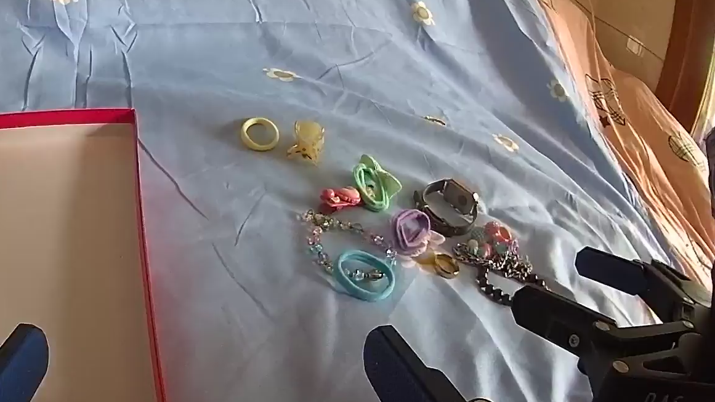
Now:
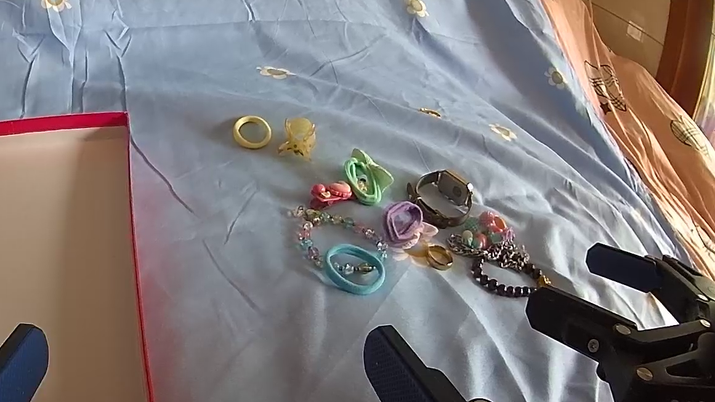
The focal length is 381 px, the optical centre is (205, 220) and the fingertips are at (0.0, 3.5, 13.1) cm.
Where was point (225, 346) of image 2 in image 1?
[237, 352]
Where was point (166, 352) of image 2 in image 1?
[177, 358]
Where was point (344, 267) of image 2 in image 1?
[355, 273]
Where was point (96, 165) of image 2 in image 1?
[101, 162]
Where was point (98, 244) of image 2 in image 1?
[106, 244]
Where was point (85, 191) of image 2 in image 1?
[91, 189]
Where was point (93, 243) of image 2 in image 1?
[101, 243]
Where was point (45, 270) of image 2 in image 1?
[51, 270]
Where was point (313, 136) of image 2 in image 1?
[321, 141]
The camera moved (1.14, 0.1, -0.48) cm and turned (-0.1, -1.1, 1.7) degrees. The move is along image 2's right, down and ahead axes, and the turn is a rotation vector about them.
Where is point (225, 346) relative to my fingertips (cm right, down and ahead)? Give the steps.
Match in image 1: (237, 352)
Lens distortion: small
Without the rotation = (237, 352) rotated by (0.1, 1.1, -1.7) degrees = (248, 350)
Disparity in x = 248 - 225 = 23 px
Pixels from centre = 248 - 205 = 43 px
Depth = (focal length · move right - pixels from centre · move ahead) / disparity = (381 · 1.14 - 43 · (-0.48)) / 23 = (434.34 - (-20.64)) / 23 = 454.98 / 23 = 19.8 cm
Right of the camera ≈ 1.1 cm
Down from the camera ≈ 6.8 cm
Offset = (right, down, depth) - fingertips = (1.1, 6.8, 19.8) - (0.0, 3.5, 13.1) = (1.1, 3.3, 6.7) cm
Between the fingers? no
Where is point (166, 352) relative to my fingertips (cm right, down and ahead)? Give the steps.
Match in image 1: (177, 358)
Lens distortion: small
Without the rotation = (177, 358) rotated by (0.1, 1.1, -1.7) degrees = (188, 358)
Disparity in x = 188 - 166 = 22 px
Pixels from centre = 188 - 205 = -17 px
Depth = (focal length · move right - pixels from centre · move ahead) / disparity = (381 · 1.14 - (-17) · (-0.48)) / 22 = (434.34 - 8.16) / 22 = 426.18 / 22 = 19.4 cm
Right of the camera ≈ -2.1 cm
Down from the camera ≈ 7.1 cm
Offset = (right, down, depth) - fingertips = (-2.1, 7.1, 19.4) - (0.0, 3.5, 13.1) = (-2.1, 3.6, 6.3) cm
Between the fingers? no
